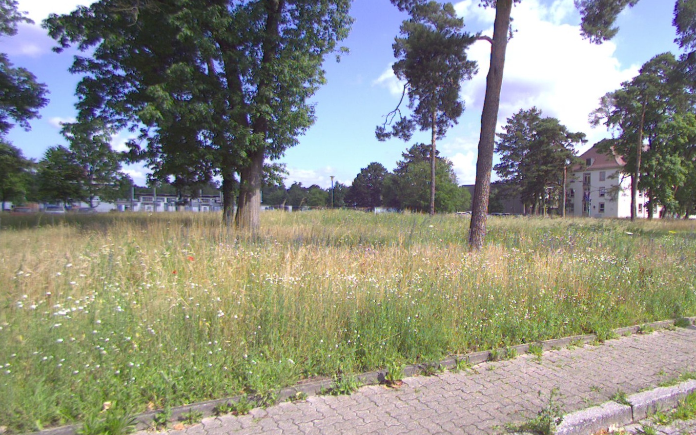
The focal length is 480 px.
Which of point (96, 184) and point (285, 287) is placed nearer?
point (285, 287)

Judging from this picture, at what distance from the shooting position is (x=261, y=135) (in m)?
26.6

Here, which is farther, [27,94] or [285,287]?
[27,94]

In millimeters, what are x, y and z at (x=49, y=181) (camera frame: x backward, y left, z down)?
(-73238, 42466, -4895)

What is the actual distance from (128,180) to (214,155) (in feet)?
194

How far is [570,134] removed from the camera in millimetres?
59990

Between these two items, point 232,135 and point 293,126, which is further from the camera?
point 293,126

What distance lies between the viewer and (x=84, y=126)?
23049 mm

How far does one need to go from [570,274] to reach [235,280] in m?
4.46

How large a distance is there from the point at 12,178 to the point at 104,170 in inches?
425

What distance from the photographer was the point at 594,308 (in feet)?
19.0

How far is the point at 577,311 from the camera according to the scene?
5766mm

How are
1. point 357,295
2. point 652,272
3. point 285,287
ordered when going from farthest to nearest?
point 652,272 → point 357,295 → point 285,287

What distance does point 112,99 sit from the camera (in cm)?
2424

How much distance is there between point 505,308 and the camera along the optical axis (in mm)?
5423

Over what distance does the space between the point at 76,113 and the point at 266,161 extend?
9.57m

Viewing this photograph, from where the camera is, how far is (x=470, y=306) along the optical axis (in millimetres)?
5551

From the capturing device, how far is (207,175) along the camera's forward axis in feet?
85.4

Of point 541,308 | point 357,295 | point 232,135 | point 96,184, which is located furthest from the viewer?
point 96,184

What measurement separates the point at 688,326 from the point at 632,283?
129cm

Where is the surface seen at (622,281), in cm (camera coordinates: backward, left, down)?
(-697, -418, 95)

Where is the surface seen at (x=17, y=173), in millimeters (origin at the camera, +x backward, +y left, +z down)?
(-70640, 45074, -5726)

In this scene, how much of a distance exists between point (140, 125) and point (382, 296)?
2270cm
